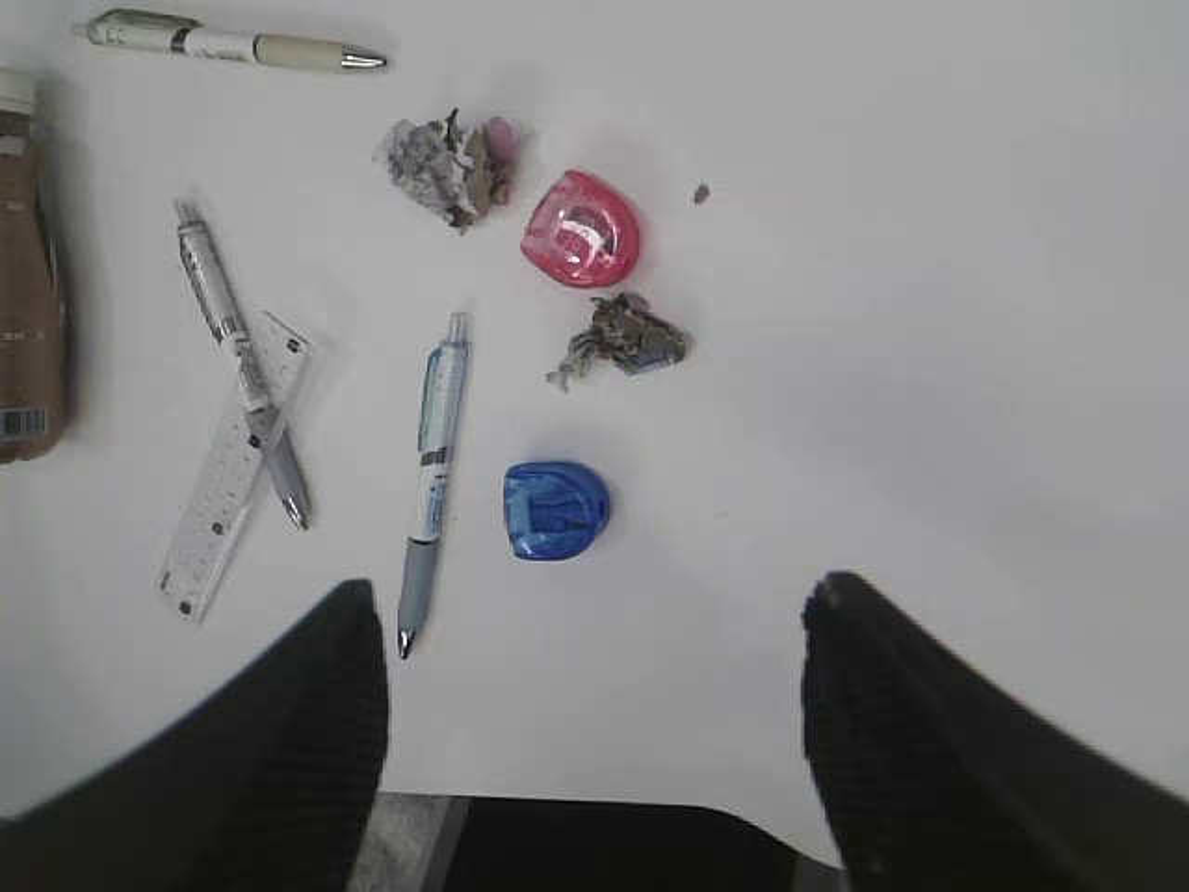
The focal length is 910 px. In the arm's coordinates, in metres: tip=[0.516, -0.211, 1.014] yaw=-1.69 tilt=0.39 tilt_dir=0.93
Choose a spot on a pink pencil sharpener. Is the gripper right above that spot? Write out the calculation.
Pink pencil sharpener: at (580, 240)
Where the gripper would land: (786, 342)
Gap right in the picture ≈ -0.074 m
Gap up in the picture ≈ 0.035 m
Picture right, in the arm's axes = (cos(yaw), sin(yaw)) = (cos(-1.69), sin(-1.69)) = (-0.119, -0.993)
Picture up, in the arm's axes = (-sin(yaw), cos(yaw)) = (0.993, -0.119)
Move = gap right × picture right + gap up × picture up = -0.074 × (-0.119, -0.993) + 0.035 × (0.993, -0.119) = (0.044, 0.069) m
Target = tip + move = (0.516, -0.211) + (0.044, 0.069) = (0.560, -0.142) m
Distance to move = √(0.044² + 0.069²) = 0.082 m
Lined up (within 0.02 m)? 0.082 ≥ 0.02, so no
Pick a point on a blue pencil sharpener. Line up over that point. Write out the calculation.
Blue pencil sharpener: at (554, 500)
Where the gripper would land: (786, 342)
Gap right in the picture ≈ -0.082 m
Gap up in the picture ≈ -0.062 m
Picture right, in the arm's axes = (cos(yaw), sin(yaw)) = (cos(-1.69), sin(-1.69)) = (-0.119, -0.993)
Picture up, in the arm's axes = (-sin(yaw), cos(yaw)) = (0.993, -0.119)
Move = gap right × picture right + gap up × picture up = -0.082 × (-0.119, -0.993) + (-0.062) × (0.993, -0.119) = (-0.052, 0.089) m
Target = tip + move = (0.516, -0.211) + (-0.052, 0.089) = (0.464, -0.122) m
Distance to move = √((-0.052)² + 0.089²) = 0.103 m
Lined up before the move (within 0.02 m)? 0.103 ≥ 0.02, so no
